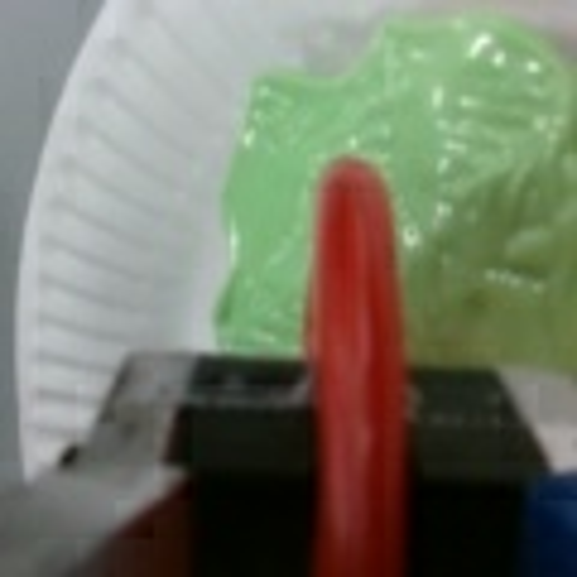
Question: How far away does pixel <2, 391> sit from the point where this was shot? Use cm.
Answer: 21.5 cm

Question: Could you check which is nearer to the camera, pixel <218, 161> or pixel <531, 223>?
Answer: pixel <531, 223>

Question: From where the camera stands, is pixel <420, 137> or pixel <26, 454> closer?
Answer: pixel <420, 137>

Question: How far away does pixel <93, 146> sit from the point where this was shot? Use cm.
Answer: 14.4 cm

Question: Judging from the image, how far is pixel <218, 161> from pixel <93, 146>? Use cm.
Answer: 2.6 cm

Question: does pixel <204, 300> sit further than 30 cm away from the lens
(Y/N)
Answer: N

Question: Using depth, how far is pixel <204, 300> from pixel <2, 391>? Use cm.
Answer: 9.6 cm

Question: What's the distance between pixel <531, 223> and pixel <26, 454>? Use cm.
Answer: 13.2 cm

